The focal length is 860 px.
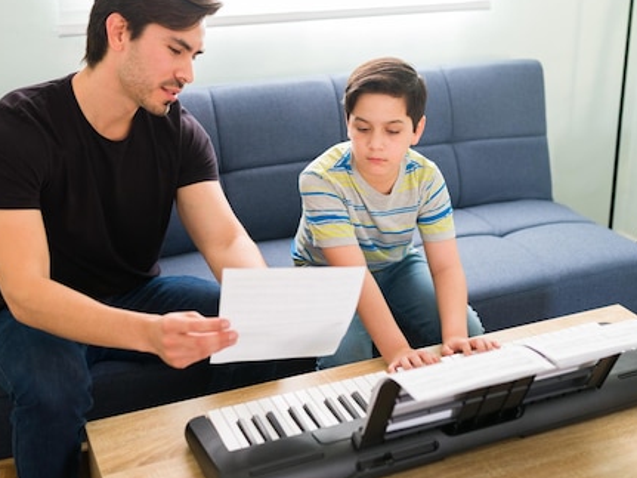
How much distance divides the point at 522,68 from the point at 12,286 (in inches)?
77.1

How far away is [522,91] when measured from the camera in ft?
9.64

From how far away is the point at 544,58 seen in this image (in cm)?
326

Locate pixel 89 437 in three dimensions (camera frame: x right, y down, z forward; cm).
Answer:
(-40, 35, 152)

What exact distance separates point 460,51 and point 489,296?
1.12 metres

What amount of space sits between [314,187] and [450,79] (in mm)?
1096

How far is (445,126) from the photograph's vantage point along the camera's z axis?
9.28 ft

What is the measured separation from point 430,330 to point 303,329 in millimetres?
603

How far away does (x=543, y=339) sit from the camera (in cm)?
144

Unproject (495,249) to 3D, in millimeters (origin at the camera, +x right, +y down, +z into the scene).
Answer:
(518, 30, 2544)

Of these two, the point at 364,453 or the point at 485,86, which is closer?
the point at 364,453

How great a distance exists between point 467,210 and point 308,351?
1.43 m

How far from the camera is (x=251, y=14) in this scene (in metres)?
2.72

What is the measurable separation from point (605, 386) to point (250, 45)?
5.46 feet

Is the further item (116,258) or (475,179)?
(475,179)

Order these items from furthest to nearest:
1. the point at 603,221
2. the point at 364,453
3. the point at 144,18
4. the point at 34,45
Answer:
the point at 603,221 → the point at 34,45 → the point at 144,18 → the point at 364,453

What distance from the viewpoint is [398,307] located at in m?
2.08

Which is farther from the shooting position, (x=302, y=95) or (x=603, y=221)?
(x=603, y=221)

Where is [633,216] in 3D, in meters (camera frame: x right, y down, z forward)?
(1.28, -0.09, 3.55)

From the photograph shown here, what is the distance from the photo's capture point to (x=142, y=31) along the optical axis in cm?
169

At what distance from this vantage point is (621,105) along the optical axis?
3.25 m

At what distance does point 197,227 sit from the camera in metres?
1.98

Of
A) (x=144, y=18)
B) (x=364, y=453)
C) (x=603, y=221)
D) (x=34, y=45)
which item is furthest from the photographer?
(x=603, y=221)
